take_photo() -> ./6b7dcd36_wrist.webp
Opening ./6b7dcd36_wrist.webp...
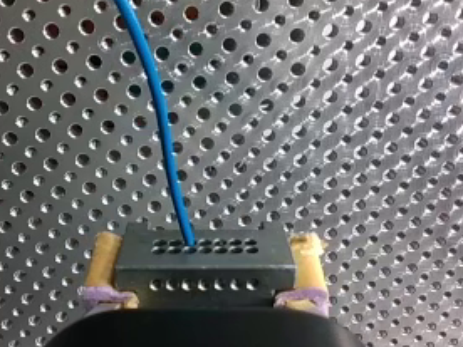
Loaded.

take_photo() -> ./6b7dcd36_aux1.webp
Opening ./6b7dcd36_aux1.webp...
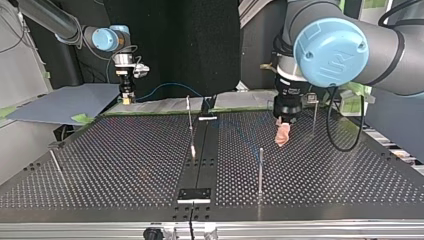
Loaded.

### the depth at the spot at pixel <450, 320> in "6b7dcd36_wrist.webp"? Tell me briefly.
39.4 cm, roughly.

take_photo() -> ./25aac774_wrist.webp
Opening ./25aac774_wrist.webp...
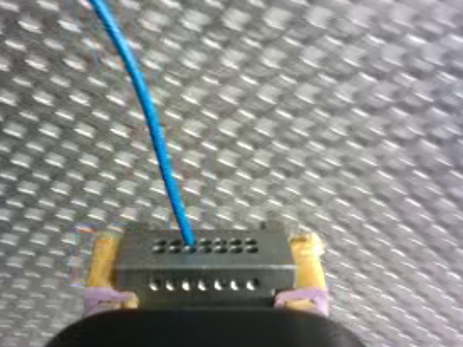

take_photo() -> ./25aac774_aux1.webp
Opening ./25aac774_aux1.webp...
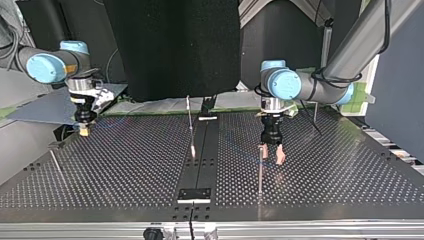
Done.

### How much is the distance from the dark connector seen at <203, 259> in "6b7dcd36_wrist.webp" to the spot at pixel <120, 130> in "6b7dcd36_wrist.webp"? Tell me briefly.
Estimated: 22.3 cm.

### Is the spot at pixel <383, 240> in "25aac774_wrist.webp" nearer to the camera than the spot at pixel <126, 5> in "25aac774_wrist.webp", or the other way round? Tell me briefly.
Pretty sure it's the spot at pixel <126, 5> in "25aac774_wrist.webp".

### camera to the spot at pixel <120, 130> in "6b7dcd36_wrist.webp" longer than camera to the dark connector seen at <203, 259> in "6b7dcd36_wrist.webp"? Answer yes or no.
Yes

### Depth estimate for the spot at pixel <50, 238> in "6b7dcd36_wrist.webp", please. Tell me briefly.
About 33.3 cm from the camera.

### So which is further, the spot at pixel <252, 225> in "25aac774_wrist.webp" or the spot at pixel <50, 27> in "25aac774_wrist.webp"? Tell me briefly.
It's the spot at pixel <252, 225> in "25aac774_wrist.webp".

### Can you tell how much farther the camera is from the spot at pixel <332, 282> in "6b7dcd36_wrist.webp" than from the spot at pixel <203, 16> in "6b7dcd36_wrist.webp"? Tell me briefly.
It's 9.1 cm farther away.

